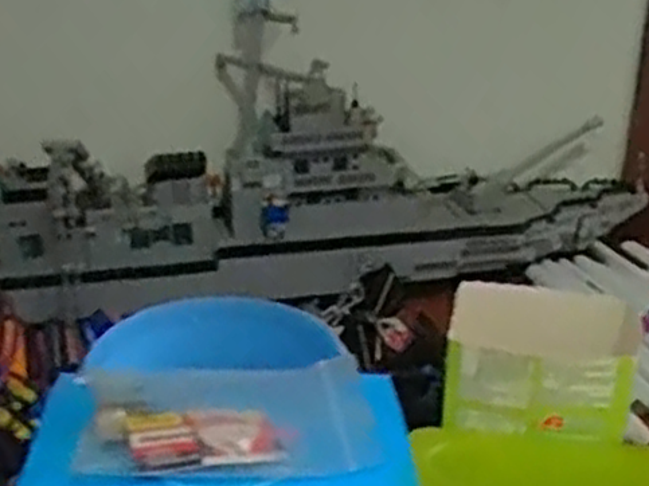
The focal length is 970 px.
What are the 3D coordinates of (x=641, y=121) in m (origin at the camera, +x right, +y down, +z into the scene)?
(0.288, -0.111, 0.874)

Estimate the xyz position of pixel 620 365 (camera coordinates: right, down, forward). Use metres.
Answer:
(0.149, 0.062, 0.485)

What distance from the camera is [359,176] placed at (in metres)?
0.779

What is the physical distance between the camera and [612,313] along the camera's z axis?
54.1 cm

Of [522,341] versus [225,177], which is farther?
[225,177]

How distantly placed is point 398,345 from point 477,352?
0.209 m

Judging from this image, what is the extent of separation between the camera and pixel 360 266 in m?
0.777

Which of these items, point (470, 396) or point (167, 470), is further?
point (470, 396)

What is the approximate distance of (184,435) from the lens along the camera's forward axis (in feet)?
1.079

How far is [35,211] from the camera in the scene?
29.32 inches

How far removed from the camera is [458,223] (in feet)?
2.688

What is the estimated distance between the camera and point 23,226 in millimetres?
740

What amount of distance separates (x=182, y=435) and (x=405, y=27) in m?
0.498

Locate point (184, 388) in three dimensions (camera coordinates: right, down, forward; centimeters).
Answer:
(-5.1, 5.3, 35.3)

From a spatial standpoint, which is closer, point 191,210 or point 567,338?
point 567,338

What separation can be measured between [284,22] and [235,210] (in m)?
0.148

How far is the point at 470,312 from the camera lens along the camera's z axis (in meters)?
0.523

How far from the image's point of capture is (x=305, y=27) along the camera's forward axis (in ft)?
2.359

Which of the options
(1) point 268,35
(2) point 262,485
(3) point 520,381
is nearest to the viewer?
(2) point 262,485

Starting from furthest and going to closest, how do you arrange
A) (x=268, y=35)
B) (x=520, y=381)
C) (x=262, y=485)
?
(x=268, y=35) > (x=520, y=381) > (x=262, y=485)

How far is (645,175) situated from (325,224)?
1.023 feet

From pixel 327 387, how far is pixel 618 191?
56.9 cm

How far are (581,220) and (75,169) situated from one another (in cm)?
43.0
